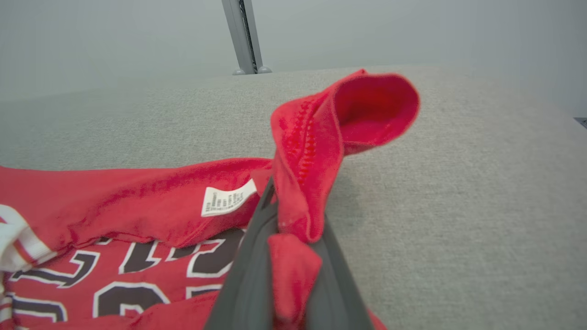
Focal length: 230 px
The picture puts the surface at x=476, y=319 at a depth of 0.106 m.
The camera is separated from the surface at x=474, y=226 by 0.137 m.
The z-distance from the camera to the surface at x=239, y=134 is 0.214 m.
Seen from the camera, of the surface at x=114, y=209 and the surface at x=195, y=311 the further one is the surface at x=114, y=209.
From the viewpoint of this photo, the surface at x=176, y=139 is 0.217 m away.
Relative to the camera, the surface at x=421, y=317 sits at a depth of 0.110 m.
